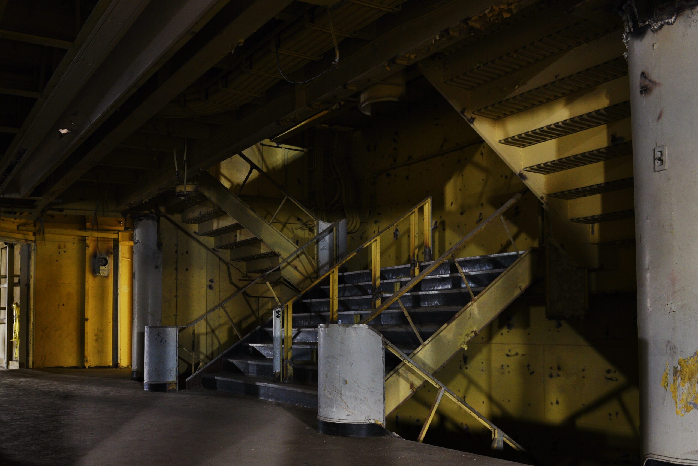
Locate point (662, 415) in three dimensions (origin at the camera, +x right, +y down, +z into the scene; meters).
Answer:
(1.64, 0.95, 3.26)

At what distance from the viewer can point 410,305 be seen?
23.2ft

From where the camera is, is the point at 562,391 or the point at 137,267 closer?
the point at 562,391

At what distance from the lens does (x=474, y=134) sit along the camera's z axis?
809cm

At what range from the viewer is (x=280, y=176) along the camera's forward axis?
10547 millimetres

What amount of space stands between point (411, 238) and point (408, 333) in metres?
1.76

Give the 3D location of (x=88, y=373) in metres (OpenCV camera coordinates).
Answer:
(-4.38, 2.37, 10.49)

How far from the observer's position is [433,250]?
8.80 m

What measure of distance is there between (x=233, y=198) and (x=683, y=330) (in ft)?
20.9

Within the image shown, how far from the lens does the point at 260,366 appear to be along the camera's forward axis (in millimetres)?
7559

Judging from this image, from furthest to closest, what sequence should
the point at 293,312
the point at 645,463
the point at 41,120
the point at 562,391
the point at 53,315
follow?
the point at 53,315, the point at 293,312, the point at 562,391, the point at 41,120, the point at 645,463

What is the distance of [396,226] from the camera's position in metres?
9.53

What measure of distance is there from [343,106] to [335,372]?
2626 millimetres

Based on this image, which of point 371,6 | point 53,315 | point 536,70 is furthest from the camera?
point 53,315

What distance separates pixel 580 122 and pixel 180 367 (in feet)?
24.1

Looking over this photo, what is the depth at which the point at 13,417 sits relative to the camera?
5691 millimetres

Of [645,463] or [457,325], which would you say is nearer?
[645,463]

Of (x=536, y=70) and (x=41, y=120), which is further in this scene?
(x=41, y=120)

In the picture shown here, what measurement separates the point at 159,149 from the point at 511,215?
4354mm

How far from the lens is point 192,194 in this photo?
328 inches

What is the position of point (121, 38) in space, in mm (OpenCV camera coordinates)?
(-1643, -1403, 4504)

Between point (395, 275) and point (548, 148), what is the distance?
342 centimetres

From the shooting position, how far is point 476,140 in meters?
8.08
